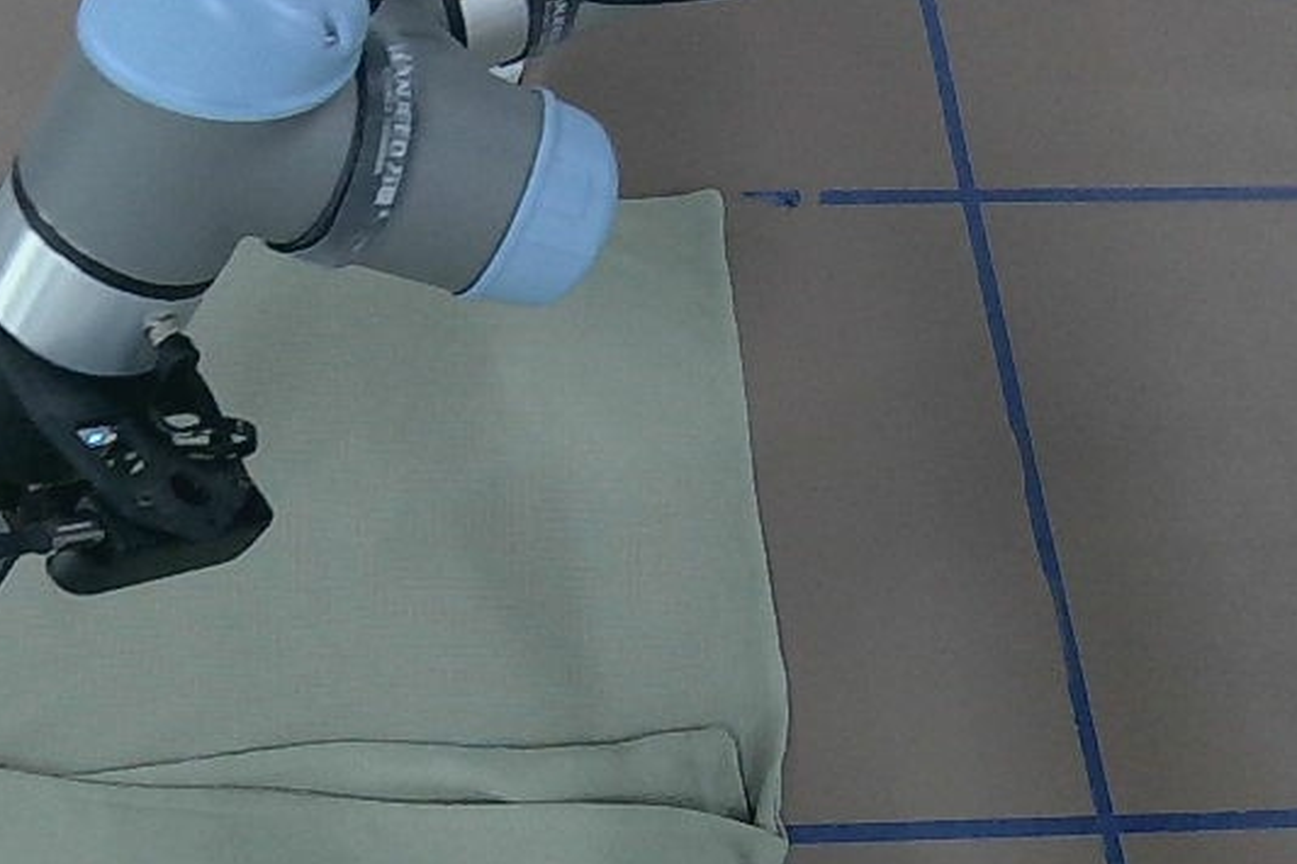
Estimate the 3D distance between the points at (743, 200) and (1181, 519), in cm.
31.3
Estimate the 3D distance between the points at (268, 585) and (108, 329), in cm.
34.3
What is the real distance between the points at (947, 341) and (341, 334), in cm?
35.1
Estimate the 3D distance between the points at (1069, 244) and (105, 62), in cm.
70.8
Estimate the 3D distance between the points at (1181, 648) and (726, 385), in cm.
28.3
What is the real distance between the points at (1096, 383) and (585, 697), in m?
0.36
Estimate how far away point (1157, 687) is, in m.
0.89
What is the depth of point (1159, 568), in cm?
92.2
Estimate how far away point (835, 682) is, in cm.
88.5
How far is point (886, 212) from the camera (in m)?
1.01
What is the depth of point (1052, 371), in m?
0.97
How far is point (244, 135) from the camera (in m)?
0.50
